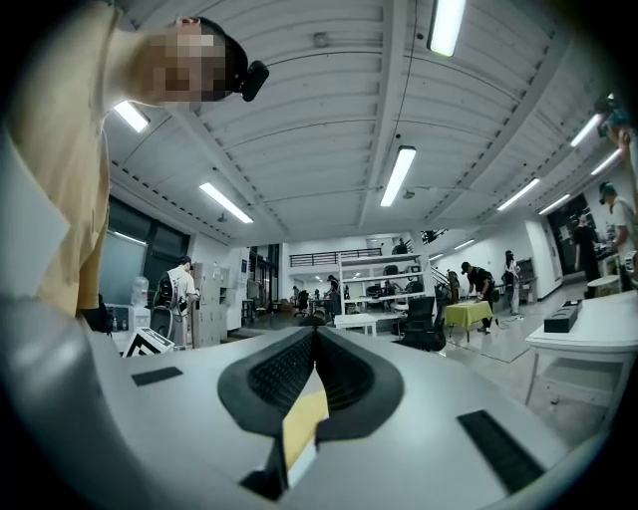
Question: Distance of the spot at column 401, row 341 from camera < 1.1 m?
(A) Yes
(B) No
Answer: B

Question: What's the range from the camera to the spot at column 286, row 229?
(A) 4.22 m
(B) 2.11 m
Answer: A

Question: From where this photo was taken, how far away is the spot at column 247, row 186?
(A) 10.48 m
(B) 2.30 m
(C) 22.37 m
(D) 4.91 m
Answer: B

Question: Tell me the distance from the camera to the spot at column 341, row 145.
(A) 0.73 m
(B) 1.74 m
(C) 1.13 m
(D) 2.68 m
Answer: B

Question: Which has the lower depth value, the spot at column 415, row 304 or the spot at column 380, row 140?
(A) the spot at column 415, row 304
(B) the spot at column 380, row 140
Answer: B

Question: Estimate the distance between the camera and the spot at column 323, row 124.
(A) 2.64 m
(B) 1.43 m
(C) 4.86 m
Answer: B

